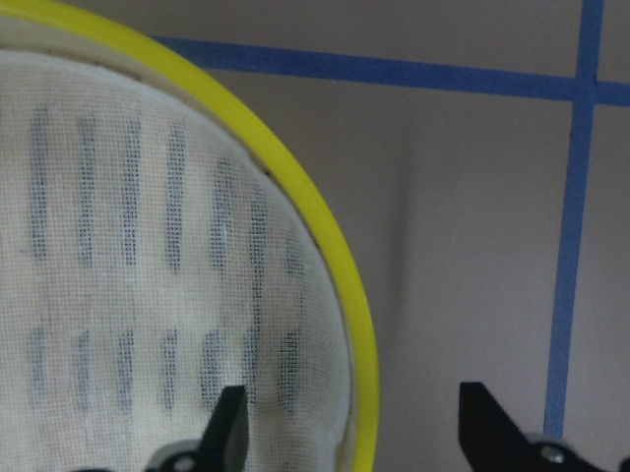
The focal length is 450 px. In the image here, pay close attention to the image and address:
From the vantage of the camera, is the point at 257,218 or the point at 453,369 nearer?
the point at 257,218

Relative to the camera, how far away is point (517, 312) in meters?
0.198

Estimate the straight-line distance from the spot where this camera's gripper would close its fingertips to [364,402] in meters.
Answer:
0.012

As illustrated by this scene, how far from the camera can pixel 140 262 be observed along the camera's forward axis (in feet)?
0.519

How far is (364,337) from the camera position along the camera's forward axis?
16.9 centimetres

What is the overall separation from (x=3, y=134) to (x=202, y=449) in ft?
0.389

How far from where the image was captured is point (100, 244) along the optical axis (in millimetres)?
156

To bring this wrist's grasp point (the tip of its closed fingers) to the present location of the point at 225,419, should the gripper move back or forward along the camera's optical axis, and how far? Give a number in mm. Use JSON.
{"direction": "back", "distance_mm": 33}

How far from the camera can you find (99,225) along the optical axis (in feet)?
0.510

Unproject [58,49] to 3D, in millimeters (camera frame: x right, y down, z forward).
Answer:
(-83, -58, 143)

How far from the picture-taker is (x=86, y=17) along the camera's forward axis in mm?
141

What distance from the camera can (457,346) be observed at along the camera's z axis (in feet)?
0.642

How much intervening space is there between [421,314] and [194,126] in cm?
11.7

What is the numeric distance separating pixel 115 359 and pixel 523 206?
0.562 ft

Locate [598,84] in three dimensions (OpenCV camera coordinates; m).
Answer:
(0.118, -0.064, 0.193)

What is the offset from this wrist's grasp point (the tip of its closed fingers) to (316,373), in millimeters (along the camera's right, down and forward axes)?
(-12, -8, 10)

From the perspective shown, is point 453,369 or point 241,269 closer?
point 241,269

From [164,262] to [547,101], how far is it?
0.546ft

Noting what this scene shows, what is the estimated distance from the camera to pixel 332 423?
17.1cm

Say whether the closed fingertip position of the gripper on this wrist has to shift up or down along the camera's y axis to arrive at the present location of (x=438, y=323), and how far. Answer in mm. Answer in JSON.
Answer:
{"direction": "up", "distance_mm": 22}

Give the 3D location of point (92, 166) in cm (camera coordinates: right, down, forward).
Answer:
(-7.7, -2.2, 15.3)

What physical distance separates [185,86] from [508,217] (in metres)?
0.138

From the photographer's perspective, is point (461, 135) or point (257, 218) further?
point (461, 135)

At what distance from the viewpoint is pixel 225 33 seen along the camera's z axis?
170mm
